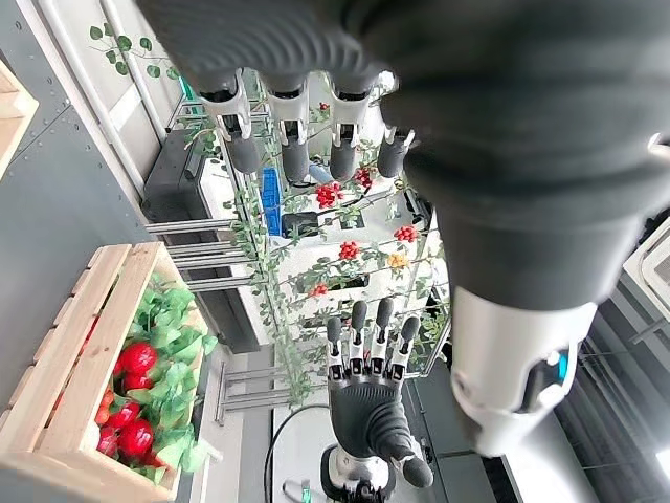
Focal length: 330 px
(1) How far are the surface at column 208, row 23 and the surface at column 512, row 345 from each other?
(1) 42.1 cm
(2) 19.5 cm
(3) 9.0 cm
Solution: (3) 9.0 cm
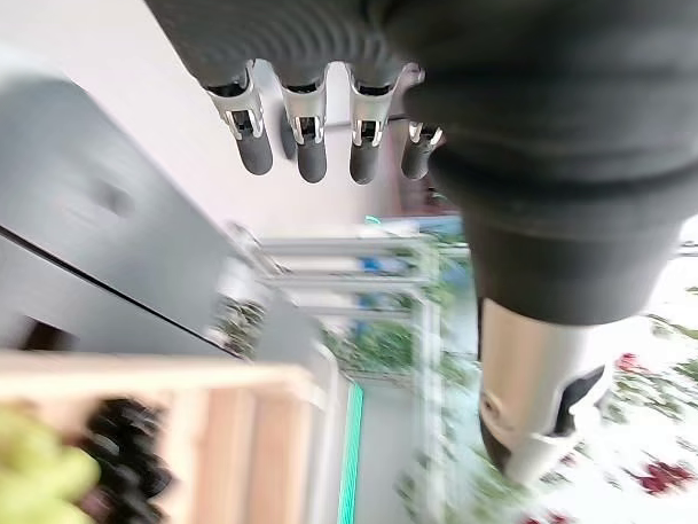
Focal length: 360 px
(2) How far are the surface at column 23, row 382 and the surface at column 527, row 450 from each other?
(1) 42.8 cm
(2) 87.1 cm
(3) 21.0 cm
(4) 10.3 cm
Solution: (3) 21.0 cm
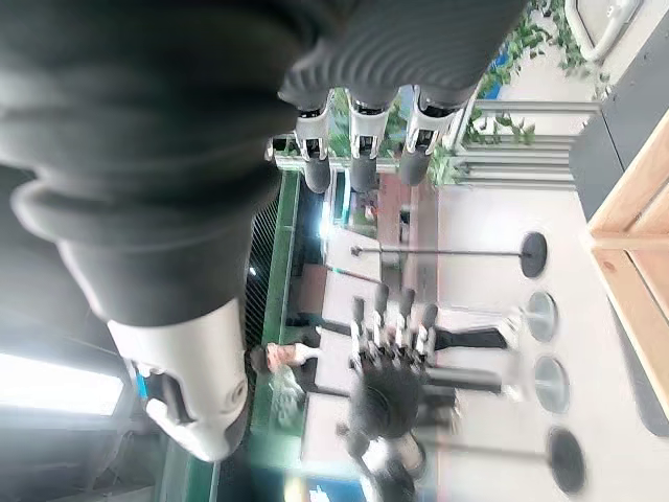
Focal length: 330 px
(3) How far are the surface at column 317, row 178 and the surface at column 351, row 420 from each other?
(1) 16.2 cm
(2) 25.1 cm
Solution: (2) 25.1 cm
